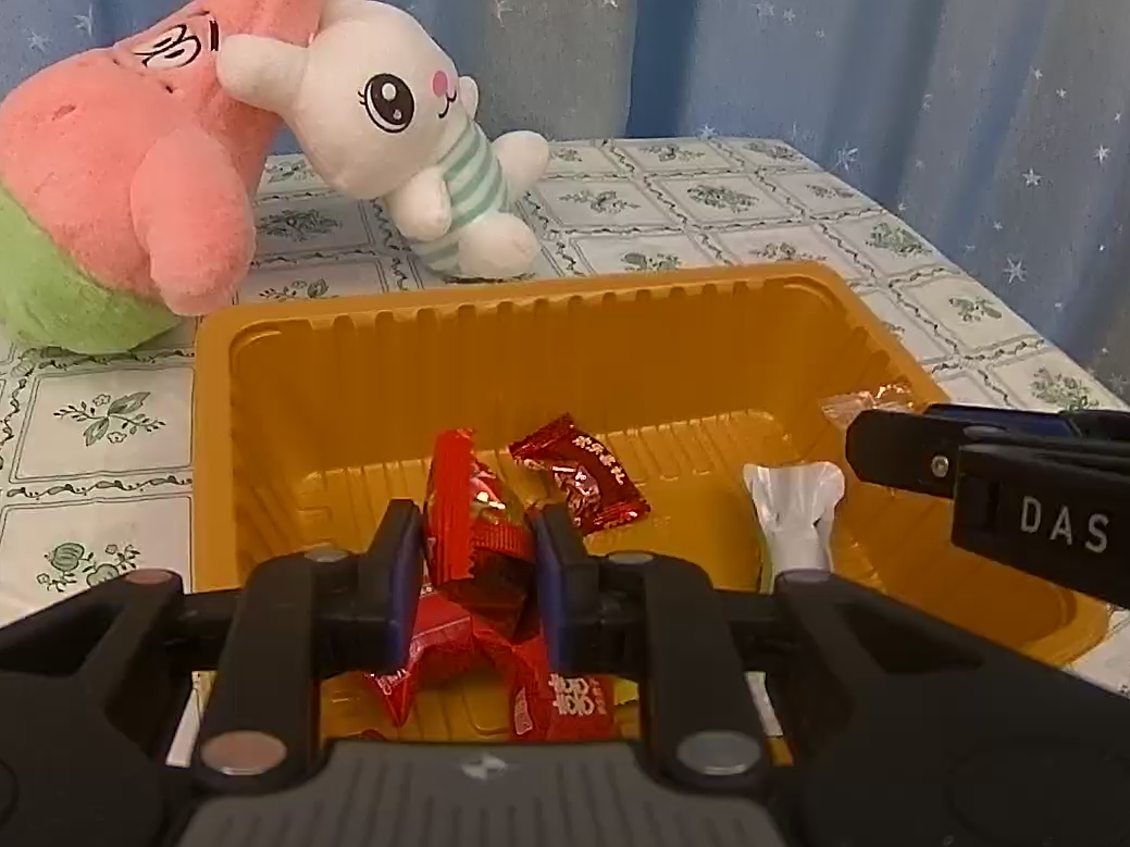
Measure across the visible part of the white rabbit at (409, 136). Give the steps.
Physical span ≈ 16.3 cm
Edge pixels: (306, 41), (541, 258)
Span in the image = √((541 - 306)² + (258 - 41)²) = 320 px
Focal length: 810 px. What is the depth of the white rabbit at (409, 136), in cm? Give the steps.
Depth = focal length · physical span / span in the image = 810 · 16.3 / 320 = 41.3 cm
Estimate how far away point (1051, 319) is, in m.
0.794
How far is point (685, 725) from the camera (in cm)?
6.3
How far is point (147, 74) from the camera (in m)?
0.351
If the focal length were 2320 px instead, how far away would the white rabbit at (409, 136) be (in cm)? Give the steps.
Depth = focal length · physical span / span in the image = 2320 · 16.3 / 320 = 118.2 cm
